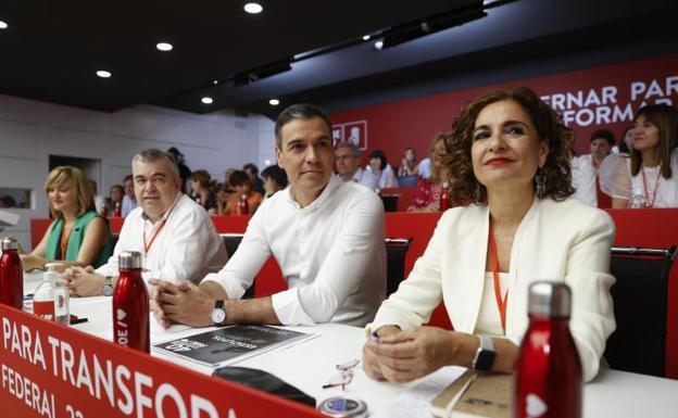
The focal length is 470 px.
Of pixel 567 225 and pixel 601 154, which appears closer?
pixel 567 225

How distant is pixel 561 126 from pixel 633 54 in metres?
6.53

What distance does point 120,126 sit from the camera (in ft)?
32.2

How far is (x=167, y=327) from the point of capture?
138cm

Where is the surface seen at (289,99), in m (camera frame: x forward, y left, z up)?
(9.62, 1.01, 2.23)

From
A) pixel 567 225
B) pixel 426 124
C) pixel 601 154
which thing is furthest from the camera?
pixel 426 124

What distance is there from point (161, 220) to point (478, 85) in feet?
22.2

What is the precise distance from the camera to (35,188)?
342 inches

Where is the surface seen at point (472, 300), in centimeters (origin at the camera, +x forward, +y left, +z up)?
(127, -36, -24)

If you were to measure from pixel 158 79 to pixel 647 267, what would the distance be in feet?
24.4

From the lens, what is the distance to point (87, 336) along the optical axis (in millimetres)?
884

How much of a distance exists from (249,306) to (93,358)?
572 mm

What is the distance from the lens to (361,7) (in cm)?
485

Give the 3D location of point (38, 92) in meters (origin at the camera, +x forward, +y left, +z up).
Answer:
(8.11, 5.15, 1.99)

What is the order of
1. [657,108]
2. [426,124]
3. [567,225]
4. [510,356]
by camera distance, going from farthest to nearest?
[426,124], [657,108], [567,225], [510,356]

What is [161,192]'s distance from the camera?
2.39 meters

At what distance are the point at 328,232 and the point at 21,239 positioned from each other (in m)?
8.85

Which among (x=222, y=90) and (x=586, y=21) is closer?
(x=586, y=21)

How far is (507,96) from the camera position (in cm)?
139

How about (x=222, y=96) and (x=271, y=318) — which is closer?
(x=271, y=318)

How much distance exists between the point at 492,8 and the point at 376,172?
10.2 ft

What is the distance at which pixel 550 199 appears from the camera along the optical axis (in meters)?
1.34

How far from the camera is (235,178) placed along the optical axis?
608 cm
